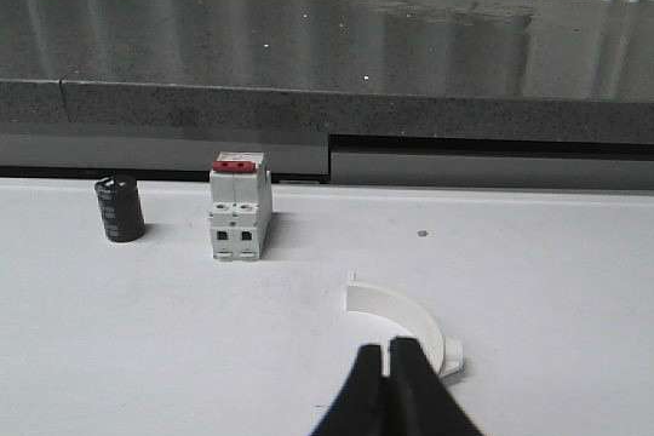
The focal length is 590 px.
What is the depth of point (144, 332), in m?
0.386
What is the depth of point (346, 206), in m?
0.548
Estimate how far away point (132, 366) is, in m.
0.360
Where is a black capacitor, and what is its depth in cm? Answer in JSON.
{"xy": [116, 190], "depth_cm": 45.4}
